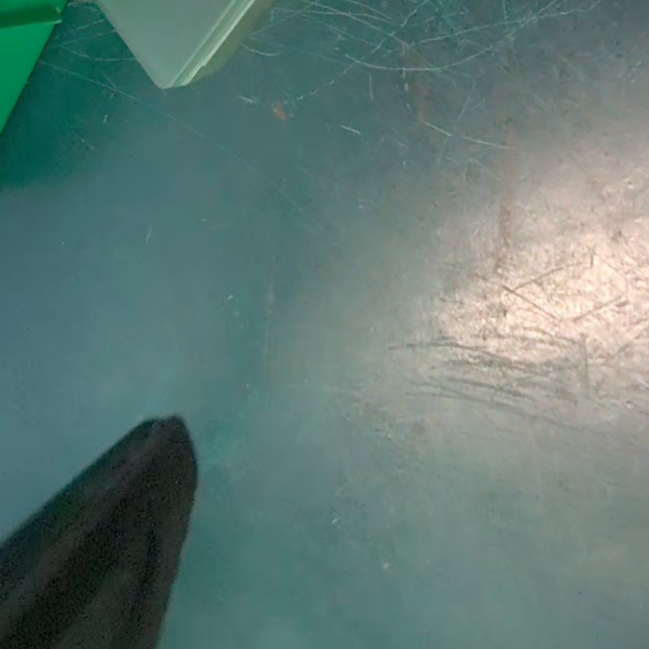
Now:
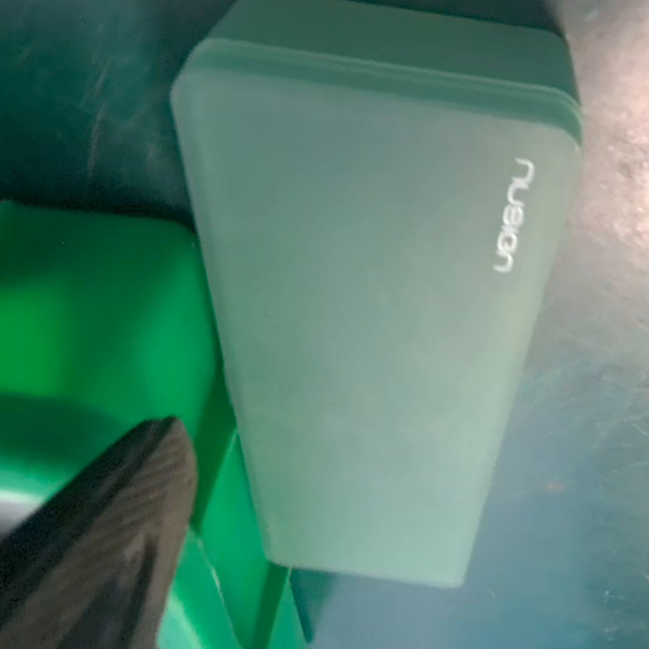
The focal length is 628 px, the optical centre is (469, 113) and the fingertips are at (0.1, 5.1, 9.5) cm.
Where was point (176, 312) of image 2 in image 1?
out of view
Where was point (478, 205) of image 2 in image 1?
out of view
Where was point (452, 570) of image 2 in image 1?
[180, 69]
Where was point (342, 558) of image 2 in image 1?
out of view
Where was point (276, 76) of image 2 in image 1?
out of view
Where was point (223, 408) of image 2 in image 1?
out of view
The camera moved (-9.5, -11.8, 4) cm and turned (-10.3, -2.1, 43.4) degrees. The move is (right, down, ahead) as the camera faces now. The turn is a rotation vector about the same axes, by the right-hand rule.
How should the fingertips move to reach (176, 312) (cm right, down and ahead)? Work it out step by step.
In image 1: out of view, so can't triangulate
Estimated depth ≈ 13.3 cm
Right of the camera ≈ -6.2 cm
Down from the camera ≈ 4.0 cm
From the fingertips = (right, down, depth) - fingertips = (-6.2, 4.0, 13.3) - (0.1, 5.1, 9.5) = (-6.3, -1.1, 3.8) cm
Between the fingers? no
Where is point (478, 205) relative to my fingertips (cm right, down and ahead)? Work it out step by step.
In image 1: out of view, so can't triangulate
Estimated depth ≈ 11.2 cm
Right of the camera = (x - centre x) * depth / focal length = (478 - 469) * 11.2 / 628 = 0.2 cm
Down from the camera = (y - centre y) * depth / focal length = (205 - 113) * 11.2 / 628 = 1.6 cm
From the fingertips = (right, down, depth) - fingertips = (0.2, 1.6, 11.2) - (0.1, 5.1, 9.5) = (0.1, -3.5, 1.7) cm
Between the fingers? no
